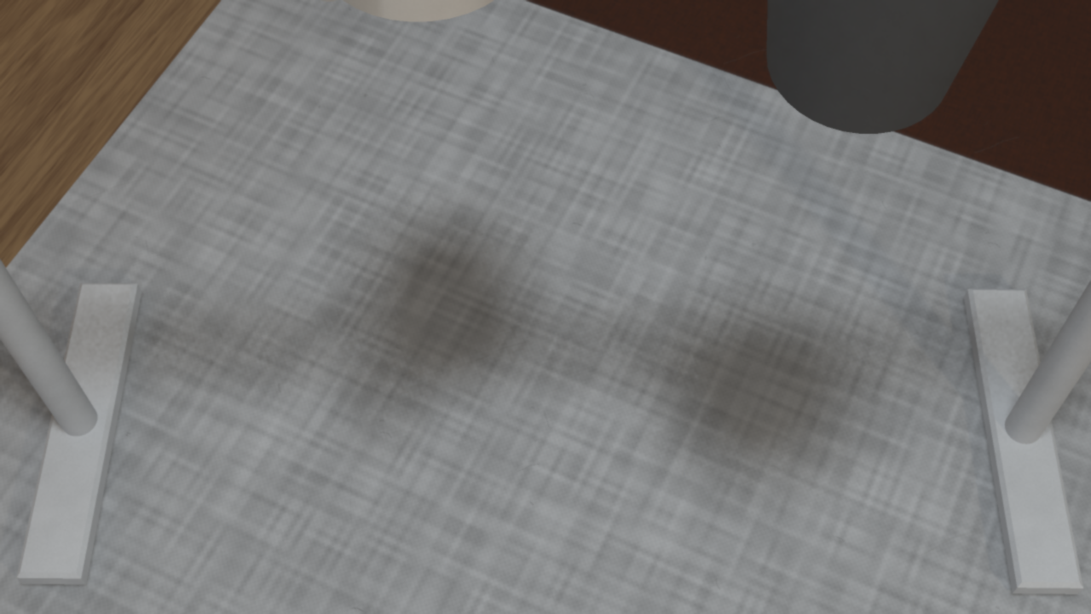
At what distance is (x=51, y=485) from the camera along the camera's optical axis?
667 millimetres

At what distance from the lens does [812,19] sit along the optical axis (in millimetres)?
378

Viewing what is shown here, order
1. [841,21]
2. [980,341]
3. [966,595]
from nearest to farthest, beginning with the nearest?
[841,21] < [966,595] < [980,341]

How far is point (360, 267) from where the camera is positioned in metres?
0.743

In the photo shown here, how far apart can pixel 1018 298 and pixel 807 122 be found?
15.6 cm

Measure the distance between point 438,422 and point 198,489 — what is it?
0.395ft

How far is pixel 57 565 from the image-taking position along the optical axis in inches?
25.45

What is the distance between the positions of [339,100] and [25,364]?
258 millimetres

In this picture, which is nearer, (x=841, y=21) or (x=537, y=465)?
(x=841, y=21)

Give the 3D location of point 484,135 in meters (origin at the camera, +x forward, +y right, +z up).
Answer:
(0.788, -0.034, 0.097)

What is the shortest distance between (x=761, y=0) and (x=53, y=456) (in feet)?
4.563

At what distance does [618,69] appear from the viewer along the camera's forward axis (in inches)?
31.95

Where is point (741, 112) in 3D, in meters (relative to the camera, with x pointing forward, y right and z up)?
(0.794, 0.111, 0.110)

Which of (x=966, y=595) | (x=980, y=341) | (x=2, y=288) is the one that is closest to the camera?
(x=2, y=288)

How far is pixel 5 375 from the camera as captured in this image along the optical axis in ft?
2.335

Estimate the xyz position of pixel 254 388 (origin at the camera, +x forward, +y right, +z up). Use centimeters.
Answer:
(70.7, -14.7, -4.1)

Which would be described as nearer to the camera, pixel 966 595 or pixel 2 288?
pixel 2 288

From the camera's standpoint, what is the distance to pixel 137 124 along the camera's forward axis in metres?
0.794

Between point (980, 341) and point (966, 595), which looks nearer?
point (966, 595)

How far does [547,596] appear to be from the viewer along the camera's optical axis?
2.130ft

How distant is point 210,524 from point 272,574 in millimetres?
41

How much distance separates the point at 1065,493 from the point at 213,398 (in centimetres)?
41.6

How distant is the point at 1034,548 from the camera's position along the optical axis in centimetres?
64.6
